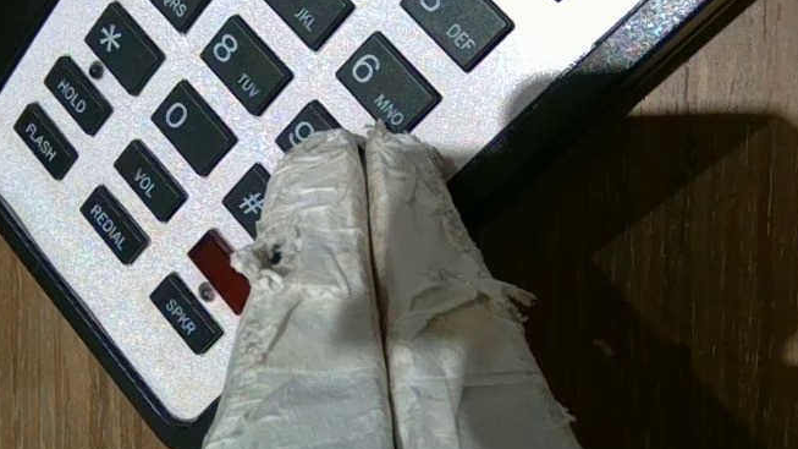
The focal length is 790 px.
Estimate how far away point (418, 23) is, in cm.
11.7
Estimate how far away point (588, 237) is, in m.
0.153
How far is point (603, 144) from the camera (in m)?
0.150
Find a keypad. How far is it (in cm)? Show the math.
Position in the image: (236, 53)
Edges: (217, 34), (274, 97)
Apparent size = sqrt((274 - 217)^2 + (97 - 34)^2) = 85 px
Real size: about 1.4 cm
Distance from the camera = focal length * real size / apparent size = 790 * 1.4 / 85 = 13.0 cm
